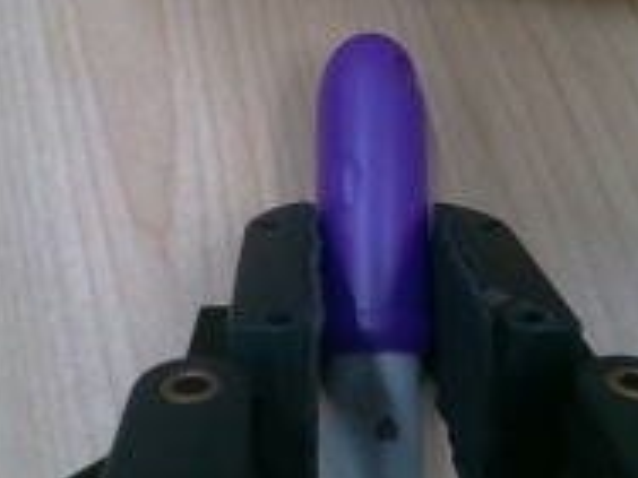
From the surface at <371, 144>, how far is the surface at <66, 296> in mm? 54 millimetres
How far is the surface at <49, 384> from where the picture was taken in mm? 110 millimetres
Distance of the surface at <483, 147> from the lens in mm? 119 millimetres
